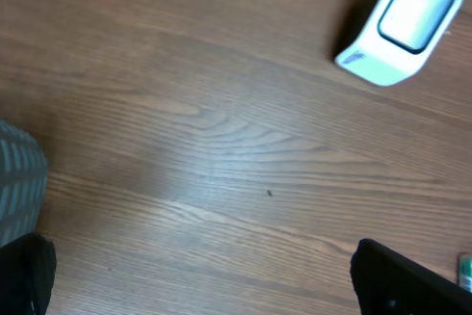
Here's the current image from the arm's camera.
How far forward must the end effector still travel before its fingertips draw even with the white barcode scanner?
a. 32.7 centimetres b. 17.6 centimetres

a. 32.7 centimetres

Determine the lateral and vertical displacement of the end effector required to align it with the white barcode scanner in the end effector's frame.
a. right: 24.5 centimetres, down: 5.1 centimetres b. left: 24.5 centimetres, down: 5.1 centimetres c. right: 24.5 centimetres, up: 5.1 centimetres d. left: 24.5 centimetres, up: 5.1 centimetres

c. right: 24.5 centimetres, up: 5.1 centimetres

